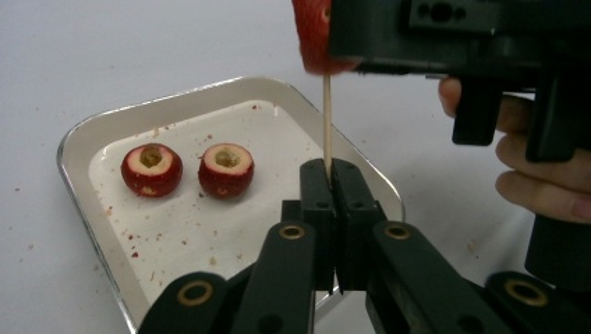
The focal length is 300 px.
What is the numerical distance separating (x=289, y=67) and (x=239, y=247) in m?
0.18

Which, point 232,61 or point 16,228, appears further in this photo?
point 232,61

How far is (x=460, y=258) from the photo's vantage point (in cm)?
18.8

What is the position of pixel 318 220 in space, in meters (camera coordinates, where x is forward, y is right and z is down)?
(0.076, 0.006, 0.013)

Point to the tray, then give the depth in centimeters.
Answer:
[85,132], 16.3 centimeters

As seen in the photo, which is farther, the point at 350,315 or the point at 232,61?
the point at 232,61

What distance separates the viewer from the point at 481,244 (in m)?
0.20

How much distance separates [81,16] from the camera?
0.25 m

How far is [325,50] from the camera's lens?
9.0 centimetres

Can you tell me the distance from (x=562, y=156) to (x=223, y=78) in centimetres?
21.5

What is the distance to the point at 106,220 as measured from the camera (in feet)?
0.49

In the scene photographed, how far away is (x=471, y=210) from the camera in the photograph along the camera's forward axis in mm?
216

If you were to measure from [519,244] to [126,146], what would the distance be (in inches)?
10.38

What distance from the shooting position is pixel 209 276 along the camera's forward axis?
0.198 feet

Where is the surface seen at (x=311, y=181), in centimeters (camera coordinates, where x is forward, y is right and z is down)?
(8.9, 0.5, 0.4)

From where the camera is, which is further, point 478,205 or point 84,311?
point 478,205

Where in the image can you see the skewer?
(328,117)

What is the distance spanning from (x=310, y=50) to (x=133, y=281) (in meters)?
0.12

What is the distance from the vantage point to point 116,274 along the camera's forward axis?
0.12 meters
